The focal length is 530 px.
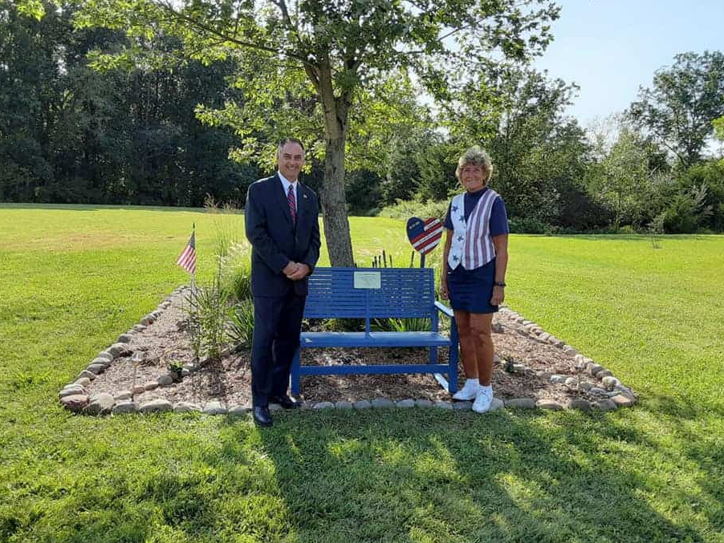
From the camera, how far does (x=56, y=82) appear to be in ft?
115

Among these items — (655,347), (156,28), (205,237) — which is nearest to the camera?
(156,28)

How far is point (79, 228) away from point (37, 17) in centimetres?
1347

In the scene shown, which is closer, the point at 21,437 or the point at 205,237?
the point at 21,437

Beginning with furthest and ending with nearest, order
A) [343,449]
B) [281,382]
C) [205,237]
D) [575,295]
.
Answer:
1. [205,237]
2. [575,295]
3. [281,382]
4. [343,449]

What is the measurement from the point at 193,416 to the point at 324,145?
385 cm

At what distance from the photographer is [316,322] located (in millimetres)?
5505

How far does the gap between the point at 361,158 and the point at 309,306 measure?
3.00 metres

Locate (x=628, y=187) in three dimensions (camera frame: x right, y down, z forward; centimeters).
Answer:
(1258, -397, 2525)

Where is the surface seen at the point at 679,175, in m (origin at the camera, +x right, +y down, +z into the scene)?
(19.96, -6.06, 33.72)

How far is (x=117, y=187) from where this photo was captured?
38.9 metres

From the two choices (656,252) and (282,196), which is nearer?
(282,196)

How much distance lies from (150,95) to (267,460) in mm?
41955

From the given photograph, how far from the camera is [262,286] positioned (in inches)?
142

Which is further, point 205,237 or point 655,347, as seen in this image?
point 205,237

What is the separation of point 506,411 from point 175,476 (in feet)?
7.76

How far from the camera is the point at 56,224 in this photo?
680 inches

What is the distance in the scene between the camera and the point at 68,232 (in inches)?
606

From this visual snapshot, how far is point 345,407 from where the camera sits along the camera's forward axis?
3920 mm

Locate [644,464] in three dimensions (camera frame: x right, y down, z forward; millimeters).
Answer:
(1730, 1183, 3268)

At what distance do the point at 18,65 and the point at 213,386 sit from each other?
130 feet

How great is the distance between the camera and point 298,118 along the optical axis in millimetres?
6386

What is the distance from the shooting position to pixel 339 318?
484cm
